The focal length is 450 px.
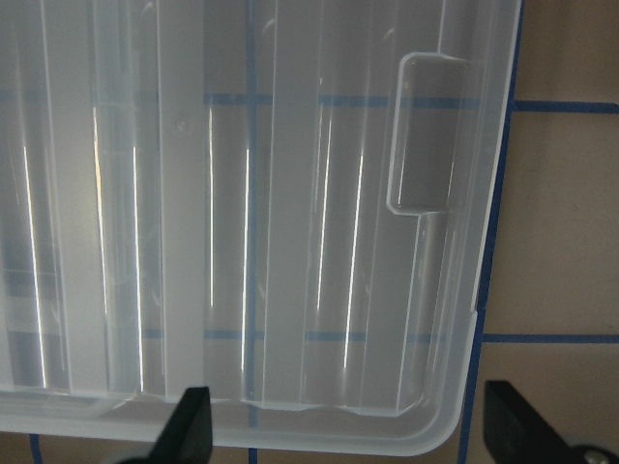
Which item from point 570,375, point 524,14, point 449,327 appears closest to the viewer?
point 449,327

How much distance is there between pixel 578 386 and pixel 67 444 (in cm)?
57.6

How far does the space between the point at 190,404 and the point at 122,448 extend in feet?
1.488

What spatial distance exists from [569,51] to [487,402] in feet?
1.290

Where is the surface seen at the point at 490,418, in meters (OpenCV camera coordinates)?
(0.056, 0.059, 0.141)

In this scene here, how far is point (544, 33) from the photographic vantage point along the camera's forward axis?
40.8 centimetres

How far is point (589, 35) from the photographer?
0.409 metres

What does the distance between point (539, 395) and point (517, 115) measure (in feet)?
1.013

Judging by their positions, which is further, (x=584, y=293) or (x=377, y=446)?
(x=584, y=293)

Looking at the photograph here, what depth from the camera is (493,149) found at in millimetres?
254

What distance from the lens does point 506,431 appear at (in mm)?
129

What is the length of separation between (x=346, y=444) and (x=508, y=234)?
0.886 feet

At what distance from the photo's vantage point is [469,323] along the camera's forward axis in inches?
10.81

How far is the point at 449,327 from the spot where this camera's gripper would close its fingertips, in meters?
0.142

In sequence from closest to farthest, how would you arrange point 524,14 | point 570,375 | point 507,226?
point 524,14, point 507,226, point 570,375

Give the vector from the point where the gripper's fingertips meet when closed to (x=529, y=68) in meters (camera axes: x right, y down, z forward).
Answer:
(0.190, -0.210, 0.255)

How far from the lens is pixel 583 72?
1.368 feet

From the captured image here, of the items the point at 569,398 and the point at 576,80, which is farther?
the point at 569,398

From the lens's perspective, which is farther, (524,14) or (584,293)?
(584,293)

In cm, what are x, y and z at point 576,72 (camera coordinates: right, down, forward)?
(24.7, -14.8, 41.7)

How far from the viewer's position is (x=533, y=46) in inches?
16.18

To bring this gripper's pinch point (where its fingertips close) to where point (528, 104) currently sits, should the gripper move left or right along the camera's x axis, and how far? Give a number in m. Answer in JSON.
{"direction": "right", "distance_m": 0.193}

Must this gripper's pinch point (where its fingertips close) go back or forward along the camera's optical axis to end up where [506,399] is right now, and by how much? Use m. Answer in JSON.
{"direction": "back", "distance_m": 0.029}

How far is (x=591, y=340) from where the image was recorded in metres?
0.485

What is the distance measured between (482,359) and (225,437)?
29.5cm

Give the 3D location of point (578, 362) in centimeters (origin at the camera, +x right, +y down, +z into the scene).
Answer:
(29.3, 14.4, 49.2)

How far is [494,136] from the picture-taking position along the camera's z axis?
0.831 feet
